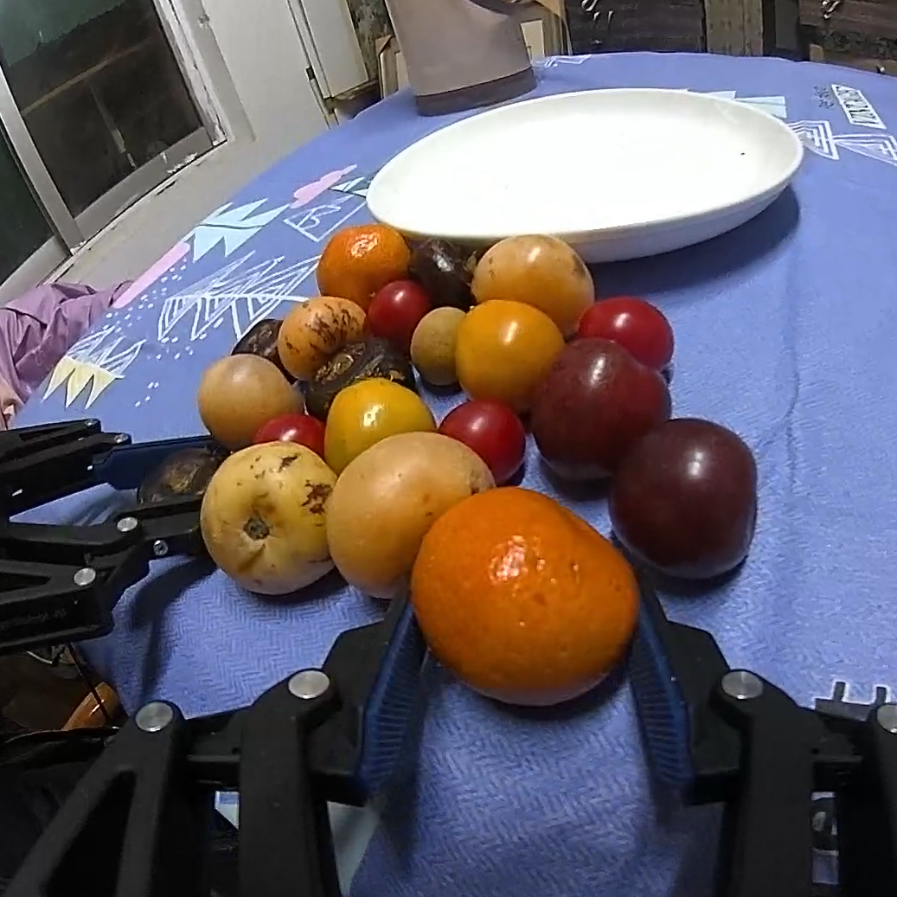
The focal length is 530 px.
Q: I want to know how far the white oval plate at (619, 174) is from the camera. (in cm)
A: Roughly 29.4 centimeters
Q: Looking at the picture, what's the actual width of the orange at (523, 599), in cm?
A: Roughly 4.8 centimeters
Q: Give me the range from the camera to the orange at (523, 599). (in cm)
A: Roughly 9.6 centimeters
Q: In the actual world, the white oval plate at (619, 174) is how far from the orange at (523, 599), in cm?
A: Roughly 28.8 centimeters
